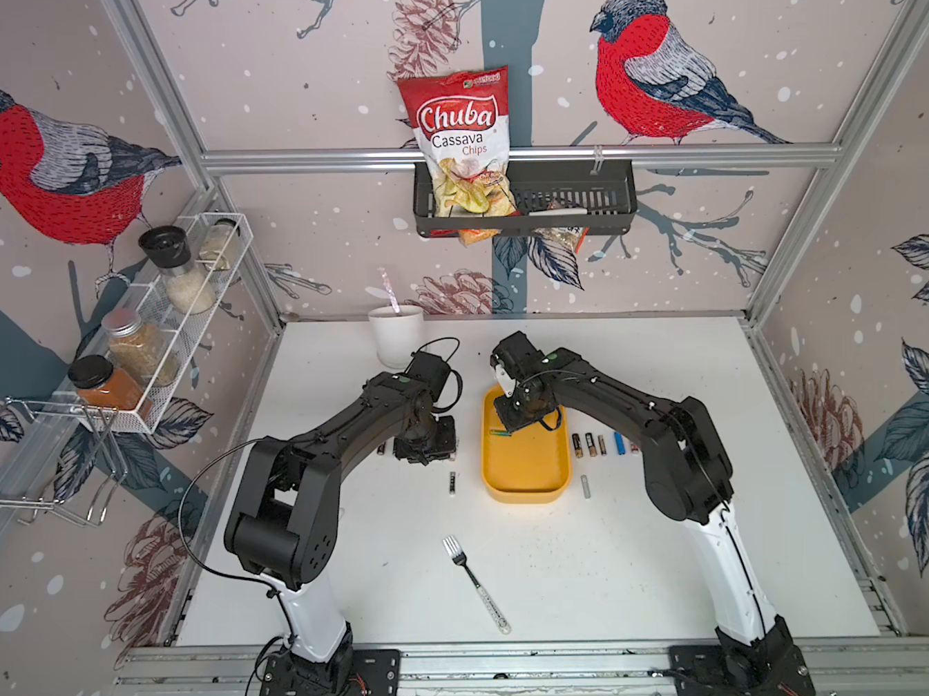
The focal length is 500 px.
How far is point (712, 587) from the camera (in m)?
0.648
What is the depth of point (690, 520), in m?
0.608
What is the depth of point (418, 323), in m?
1.035
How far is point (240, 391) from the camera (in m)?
1.154
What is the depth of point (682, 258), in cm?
118.5
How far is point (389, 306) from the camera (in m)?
1.114
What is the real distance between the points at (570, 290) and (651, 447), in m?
0.717
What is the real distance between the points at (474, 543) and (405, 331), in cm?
44.4
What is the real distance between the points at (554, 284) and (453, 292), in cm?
24.9
